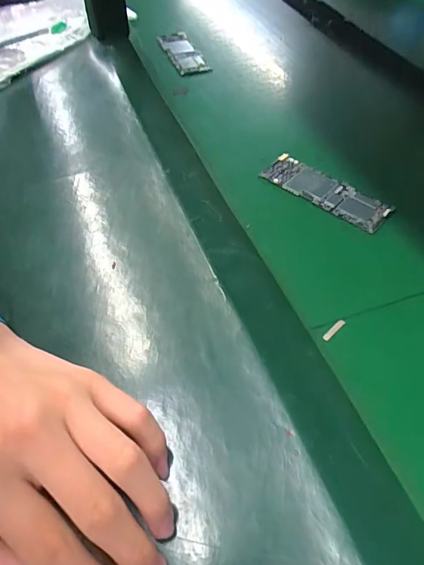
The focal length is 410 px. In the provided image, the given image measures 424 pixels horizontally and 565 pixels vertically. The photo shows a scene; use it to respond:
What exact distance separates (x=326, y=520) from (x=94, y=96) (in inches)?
17.94

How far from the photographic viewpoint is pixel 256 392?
0.248 metres

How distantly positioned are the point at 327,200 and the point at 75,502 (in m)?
0.310

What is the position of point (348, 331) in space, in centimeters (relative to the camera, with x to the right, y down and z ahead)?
(9.9, 3.5, 29.4)

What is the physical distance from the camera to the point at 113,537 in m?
0.178

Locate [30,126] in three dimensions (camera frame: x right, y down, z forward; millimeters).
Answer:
(-208, -179, 467)

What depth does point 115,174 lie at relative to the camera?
406 mm

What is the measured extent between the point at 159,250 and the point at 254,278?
0.086 meters

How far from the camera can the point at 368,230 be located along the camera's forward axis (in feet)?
1.168

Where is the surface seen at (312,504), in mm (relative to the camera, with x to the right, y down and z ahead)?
(53, 117, 214)

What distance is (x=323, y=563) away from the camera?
0.199m

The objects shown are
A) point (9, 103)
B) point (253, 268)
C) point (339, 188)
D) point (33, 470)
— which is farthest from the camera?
point (9, 103)

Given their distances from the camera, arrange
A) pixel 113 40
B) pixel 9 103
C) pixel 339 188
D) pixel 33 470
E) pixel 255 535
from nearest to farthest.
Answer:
pixel 33 470
pixel 255 535
pixel 339 188
pixel 9 103
pixel 113 40

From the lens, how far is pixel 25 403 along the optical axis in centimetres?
19.2

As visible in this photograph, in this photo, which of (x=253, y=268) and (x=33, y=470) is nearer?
(x=33, y=470)

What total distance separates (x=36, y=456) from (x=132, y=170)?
291 millimetres

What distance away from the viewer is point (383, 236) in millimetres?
357

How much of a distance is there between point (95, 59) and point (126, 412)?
45.9cm

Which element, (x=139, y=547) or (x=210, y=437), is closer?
(x=139, y=547)

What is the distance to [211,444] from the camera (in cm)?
23.7

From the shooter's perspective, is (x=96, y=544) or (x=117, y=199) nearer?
(x=96, y=544)

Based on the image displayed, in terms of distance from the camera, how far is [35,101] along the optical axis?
1.587 feet

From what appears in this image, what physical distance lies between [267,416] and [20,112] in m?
0.449
